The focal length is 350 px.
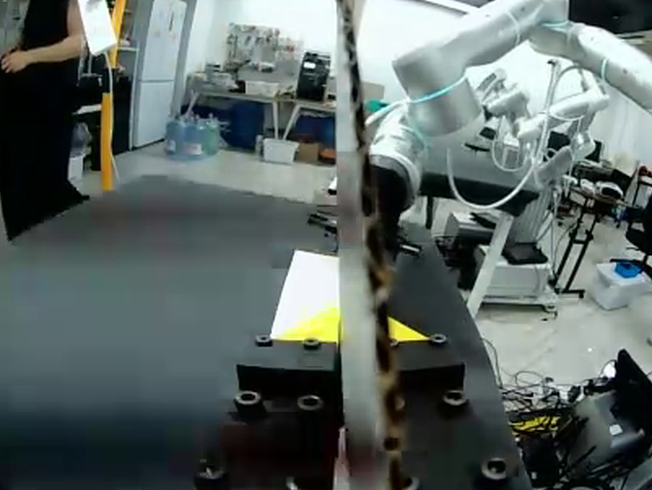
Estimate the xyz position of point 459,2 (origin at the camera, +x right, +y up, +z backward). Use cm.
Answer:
(177.0, 318.0, -348.8)

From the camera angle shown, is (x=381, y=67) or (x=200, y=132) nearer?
(x=200, y=132)

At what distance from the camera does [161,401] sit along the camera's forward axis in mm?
251

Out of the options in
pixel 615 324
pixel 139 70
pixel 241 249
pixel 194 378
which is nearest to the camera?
pixel 194 378

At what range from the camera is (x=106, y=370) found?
0.26 m

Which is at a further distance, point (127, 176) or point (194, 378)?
point (127, 176)

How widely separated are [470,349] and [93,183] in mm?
3068

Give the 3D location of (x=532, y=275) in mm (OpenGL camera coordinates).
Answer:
(1126, -215, -1657)

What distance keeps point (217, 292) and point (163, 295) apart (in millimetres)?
67

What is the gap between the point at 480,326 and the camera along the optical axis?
163.8 cm

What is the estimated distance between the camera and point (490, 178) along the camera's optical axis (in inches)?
52.69

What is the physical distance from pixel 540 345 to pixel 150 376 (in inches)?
71.26

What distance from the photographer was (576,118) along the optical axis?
1082mm

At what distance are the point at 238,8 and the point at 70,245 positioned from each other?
5.11m

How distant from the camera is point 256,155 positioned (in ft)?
13.57

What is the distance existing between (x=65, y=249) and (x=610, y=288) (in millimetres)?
2675

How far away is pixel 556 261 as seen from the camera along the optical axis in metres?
2.18

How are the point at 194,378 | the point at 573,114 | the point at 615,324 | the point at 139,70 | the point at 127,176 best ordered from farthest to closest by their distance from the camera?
the point at 139,70
the point at 127,176
the point at 615,324
the point at 573,114
the point at 194,378

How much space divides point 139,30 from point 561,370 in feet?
15.76

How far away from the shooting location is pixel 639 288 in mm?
1703

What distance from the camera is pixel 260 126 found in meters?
4.27

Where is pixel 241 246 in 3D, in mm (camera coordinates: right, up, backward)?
(-130, -5, -521)

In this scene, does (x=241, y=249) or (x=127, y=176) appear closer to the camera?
(x=241, y=249)
